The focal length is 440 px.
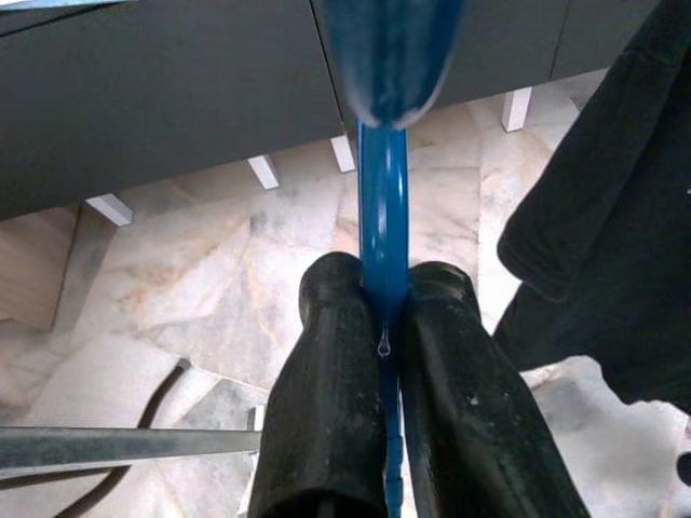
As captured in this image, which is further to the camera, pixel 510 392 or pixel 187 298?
pixel 187 298

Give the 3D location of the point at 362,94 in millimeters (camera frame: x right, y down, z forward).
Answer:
(2, -28, 74)

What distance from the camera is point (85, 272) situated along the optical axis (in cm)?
110.7

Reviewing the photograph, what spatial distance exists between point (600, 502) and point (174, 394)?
0.762 meters

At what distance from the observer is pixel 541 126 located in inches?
38.59

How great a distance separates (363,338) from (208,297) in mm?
963

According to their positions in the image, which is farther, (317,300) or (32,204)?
(32,204)

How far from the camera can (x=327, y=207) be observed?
101.7 cm

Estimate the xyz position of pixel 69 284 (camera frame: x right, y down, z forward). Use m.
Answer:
(-0.712, 0.069, 1.098)

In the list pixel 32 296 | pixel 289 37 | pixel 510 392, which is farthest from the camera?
pixel 32 296

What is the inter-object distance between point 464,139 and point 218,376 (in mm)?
749

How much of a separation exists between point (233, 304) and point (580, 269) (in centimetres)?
75.5

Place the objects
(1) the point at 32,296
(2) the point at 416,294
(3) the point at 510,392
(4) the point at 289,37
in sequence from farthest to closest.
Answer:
(1) the point at 32,296 > (4) the point at 289,37 > (2) the point at 416,294 > (3) the point at 510,392

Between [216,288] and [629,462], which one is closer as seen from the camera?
[629,462]

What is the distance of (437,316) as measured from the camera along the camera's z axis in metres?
0.074

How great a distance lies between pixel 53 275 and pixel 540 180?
3.644ft

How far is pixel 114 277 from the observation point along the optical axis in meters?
1.076

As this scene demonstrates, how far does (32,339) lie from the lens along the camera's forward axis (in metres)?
1.037

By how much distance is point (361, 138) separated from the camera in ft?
0.261

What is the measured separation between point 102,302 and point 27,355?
0.662 ft

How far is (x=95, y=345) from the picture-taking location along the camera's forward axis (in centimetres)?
98.3

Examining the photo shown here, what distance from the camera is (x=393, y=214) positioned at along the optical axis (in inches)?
3.09

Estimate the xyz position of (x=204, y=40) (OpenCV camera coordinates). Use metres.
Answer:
(-0.205, -0.303, 0.608)
